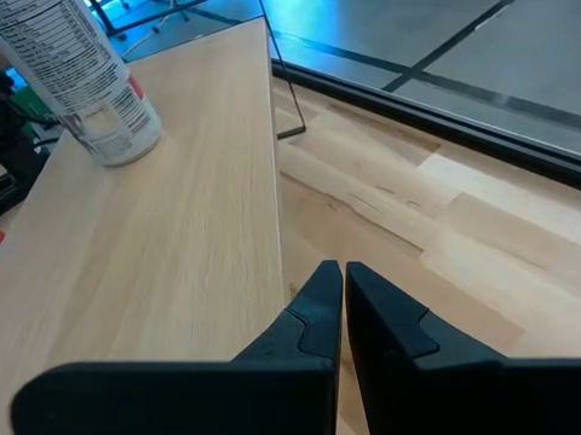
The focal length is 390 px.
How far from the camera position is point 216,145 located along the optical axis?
0.26 meters

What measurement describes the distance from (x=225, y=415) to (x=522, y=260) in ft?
1.04

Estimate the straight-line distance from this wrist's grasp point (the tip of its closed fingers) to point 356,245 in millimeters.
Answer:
245

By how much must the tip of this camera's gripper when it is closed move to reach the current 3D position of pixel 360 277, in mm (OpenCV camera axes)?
(0, -3, -16)

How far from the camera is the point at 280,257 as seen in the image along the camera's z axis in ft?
0.60

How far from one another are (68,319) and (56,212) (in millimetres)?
96

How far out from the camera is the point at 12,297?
8.66 inches

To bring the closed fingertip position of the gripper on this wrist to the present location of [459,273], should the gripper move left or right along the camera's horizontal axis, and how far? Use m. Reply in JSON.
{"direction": "right", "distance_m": 0.116}

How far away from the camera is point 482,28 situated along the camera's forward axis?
200.1 cm

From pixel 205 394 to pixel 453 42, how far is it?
2338 mm

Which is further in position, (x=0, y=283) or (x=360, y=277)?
(x=0, y=283)

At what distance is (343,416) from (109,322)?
0.540 feet

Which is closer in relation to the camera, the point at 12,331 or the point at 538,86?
the point at 12,331

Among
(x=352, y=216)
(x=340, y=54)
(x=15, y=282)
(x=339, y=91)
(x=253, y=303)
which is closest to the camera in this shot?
(x=253, y=303)

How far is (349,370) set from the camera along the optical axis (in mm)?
283

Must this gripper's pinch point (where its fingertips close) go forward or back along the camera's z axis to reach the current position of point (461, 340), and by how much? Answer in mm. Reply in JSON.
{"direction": "back", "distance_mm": 46}

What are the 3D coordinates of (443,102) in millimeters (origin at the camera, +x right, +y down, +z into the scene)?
(688, -519, 1720)

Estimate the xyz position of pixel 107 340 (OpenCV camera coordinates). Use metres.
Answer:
(-0.083, 0.056, 0.182)

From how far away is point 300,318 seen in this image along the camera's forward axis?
72mm

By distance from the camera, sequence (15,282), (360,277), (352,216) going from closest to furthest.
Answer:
(360,277) → (15,282) → (352,216)

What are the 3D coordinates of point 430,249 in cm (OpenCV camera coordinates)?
(11.7, 2.7, 32.4)

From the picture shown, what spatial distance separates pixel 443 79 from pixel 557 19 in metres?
0.67

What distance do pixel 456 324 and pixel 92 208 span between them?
260 mm

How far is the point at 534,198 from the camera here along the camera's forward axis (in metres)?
0.32

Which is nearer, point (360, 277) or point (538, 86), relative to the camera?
point (360, 277)

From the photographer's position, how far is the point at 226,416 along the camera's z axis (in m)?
0.04

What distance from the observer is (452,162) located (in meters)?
0.38
